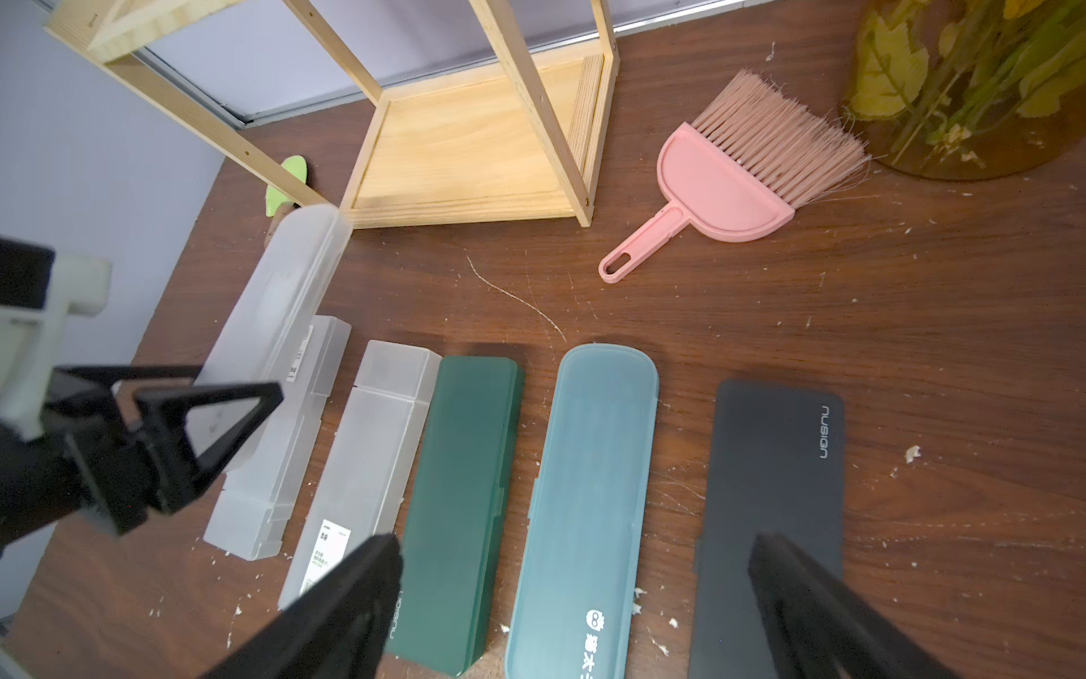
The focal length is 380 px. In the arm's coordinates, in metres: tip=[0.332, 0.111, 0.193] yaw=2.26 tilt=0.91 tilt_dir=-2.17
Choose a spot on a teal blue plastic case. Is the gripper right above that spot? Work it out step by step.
Teal blue plastic case: pixel (586, 512)
Where the gripper would land: (651, 532)
Gap right in the picture ~ -0.040 m
Gap up in the picture ~ 0.011 m
Picture right, in the arm's axes = (cos(yaw), sin(yaw)) = (cos(2.26), sin(2.26)) = (-0.636, 0.772)
Picture up, in the arm's axes = (-sin(yaw), cos(yaw)) = (-0.772, -0.636)
Move = gap right * picture right + gap up * picture up = -0.040 * (-0.636, 0.772) + 0.011 * (-0.772, -0.636) = (0.017, -0.038) m
Goal = tip + move = (0.332, 0.111) + (0.017, -0.038) = (0.349, 0.073) m
Distance to move = sqrt(0.017**2 + (-0.038)**2) = 0.042 m
Lined up (within 0.02 m)? 0.042 >= 0.02, so no
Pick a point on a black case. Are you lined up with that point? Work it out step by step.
Black case: pixel (775, 489)
Where the gripper would land: (651, 532)
Gap right in the picture ~ 0.074 m
Gap up in the picture ~ 0.023 m
Picture right, in the arm's axes = (cos(yaw), sin(yaw)) = (cos(2.26), sin(2.26)) = (-0.636, 0.772)
Picture up, in the arm's axes = (-sin(yaw), cos(yaw)) = (-0.772, -0.636)
Move = gap right * picture right + gap up * picture up = 0.074 * (-0.636, 0.772) + 0.023 * (-0.772, -0.636) = (-0.065, 0.042) m
Goal = tip + move = (0.332, 0.111) + (-0.065, 0.042) = (0.267, 0.153) m
Distance to move = sqrt((-0.065)**2 + 0.042**2) = 0.077 m
Lined up (within 0.02 m)? 0.077 >= 0.02, so no
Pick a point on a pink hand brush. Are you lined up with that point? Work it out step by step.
Pink hand brush: pixel (759, 157)
Where the gripper would land: (651, 532)
Gap right in the picture ~ 0.110 m
Gap up in the picture ~ 0.254 m
Picture right, in the arm's axes = (cos(yaw), sin(yaw)) = (cos(2.26), sin(2.26)) = (-0.636, 0.772)
Picture up, in the arm's axes = (-sin(yaw), cos(yaw)) = (-0.772, -0.636)
Move = gap right * picture right + gap up * picture up = 0.110 * (-0.636, 0.772) + 0.254 * (-0.772, -0.636) = (-0.266, -0.077) m
Goal = tip + move = (0.332, 0.111) + (-0.266, -0.077) = (0.066, 0.034) m
Distance to move = sqrt((-0.266)**2 + (-0.077)**2) = 0.277 m
Lined up (within 0.02 m)? 0.277 >= 0.02, so no
